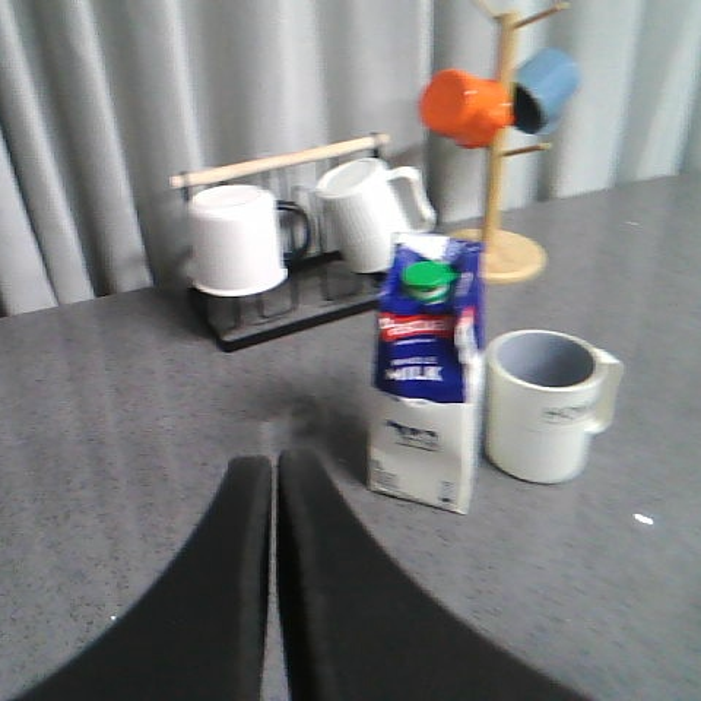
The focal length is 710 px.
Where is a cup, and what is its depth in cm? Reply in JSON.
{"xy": [545, 405], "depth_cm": 53.3}
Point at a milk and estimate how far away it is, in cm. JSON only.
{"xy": [427, 386], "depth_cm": 49.8}
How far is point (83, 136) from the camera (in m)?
0.797
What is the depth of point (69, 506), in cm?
58.4
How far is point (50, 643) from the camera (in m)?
0.479
